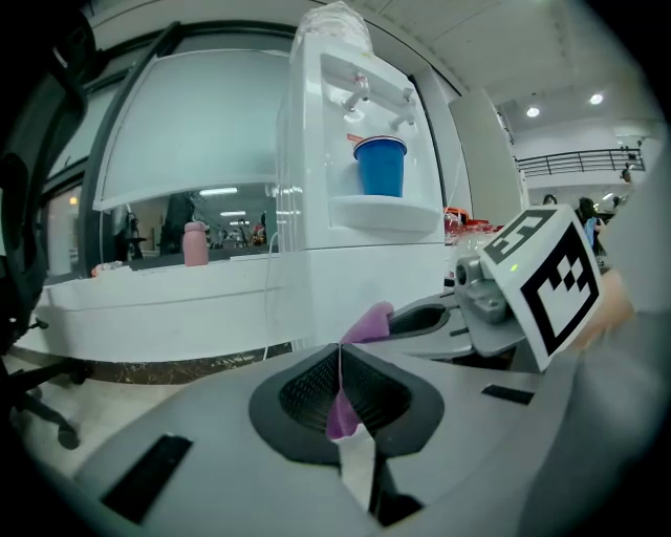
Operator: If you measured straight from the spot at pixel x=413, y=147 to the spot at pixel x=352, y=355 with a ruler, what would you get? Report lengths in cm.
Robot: 39.7 cm.
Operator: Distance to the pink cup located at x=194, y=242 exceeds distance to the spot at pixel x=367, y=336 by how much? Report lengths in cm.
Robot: 25.2 cm.
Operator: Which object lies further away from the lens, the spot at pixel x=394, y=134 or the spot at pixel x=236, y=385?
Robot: The spot at pixel x=394, y=134.
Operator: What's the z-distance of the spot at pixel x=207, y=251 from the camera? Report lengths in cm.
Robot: 43.4 cm.
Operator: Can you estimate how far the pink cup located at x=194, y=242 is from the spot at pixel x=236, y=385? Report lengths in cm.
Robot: 52.9 cm.
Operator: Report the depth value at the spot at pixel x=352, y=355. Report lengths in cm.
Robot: 8.9 cm.
